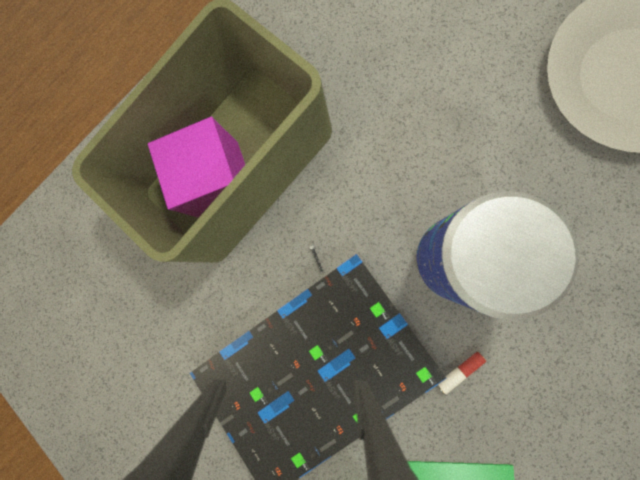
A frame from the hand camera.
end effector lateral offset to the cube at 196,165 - Left: 9.0cm.
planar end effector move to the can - Right: 11.2cm, up: 1.4cm.
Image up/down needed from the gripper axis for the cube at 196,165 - Up.
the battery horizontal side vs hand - Right.
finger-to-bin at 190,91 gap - 27.2cm.
